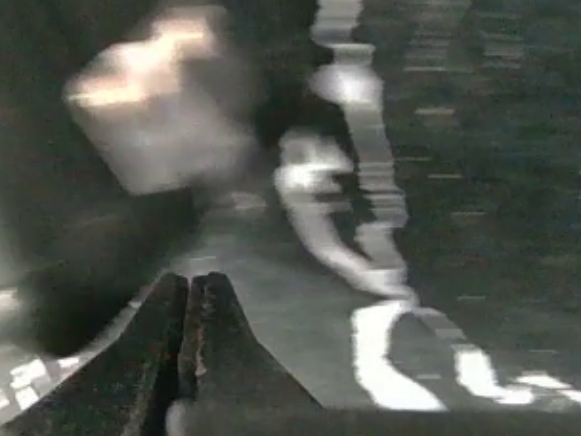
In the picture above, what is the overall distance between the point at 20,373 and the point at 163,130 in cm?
20.8

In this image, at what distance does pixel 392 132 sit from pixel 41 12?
0.199 feet

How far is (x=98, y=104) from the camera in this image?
0.272ft

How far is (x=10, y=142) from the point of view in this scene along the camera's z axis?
7.7cm

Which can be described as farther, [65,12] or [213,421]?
[65,12]

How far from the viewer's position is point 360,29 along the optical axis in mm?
116

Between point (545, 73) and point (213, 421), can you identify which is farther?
point (545, 73)

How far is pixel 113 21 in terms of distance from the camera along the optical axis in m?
0.09

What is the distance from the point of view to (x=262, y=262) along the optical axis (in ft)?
0.53

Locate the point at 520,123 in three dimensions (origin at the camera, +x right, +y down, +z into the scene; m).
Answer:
(0.030, -0.013, 0.112)

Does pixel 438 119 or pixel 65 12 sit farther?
pixel 438 119

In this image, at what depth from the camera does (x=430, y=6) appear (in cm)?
10.8

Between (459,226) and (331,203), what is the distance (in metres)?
0.02

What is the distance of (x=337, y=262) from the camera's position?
0.15m

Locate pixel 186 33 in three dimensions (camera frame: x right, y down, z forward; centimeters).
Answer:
(-1.2, -2.1, 9.1)

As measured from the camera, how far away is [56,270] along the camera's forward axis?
82mm

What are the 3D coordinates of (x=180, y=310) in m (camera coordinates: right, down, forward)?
(-0.016, 0.013, 0.120)

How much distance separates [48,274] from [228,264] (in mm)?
87

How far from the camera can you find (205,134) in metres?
0.09

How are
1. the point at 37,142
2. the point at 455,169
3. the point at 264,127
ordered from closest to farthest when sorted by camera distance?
the point at 37,142, the point at 264,127, the point at 455,169

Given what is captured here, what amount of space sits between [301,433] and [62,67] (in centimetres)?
5.7

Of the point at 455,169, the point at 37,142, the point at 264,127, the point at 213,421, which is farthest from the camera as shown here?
the point at 455,169
